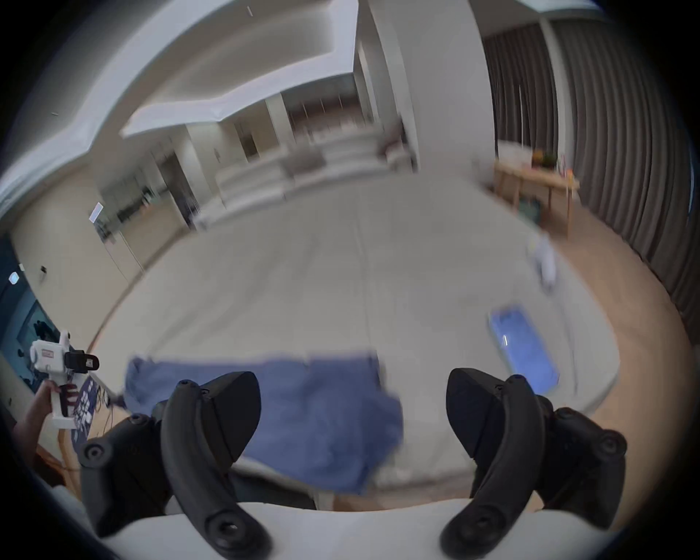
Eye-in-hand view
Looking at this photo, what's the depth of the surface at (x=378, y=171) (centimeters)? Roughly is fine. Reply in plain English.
178 centimetres.

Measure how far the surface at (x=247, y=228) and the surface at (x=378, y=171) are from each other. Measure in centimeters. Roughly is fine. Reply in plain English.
Approximately 140 centimetres.

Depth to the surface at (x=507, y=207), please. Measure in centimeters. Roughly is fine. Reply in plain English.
Depth: 52 centimetres.

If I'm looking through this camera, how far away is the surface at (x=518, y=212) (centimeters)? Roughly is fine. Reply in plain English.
About 128 centimetres.

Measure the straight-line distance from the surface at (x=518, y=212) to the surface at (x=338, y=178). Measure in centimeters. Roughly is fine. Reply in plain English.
Estimated: 167 centimetres.

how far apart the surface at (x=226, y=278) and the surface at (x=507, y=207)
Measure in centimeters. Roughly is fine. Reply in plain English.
Roughly 93 centimetres in a straight line.

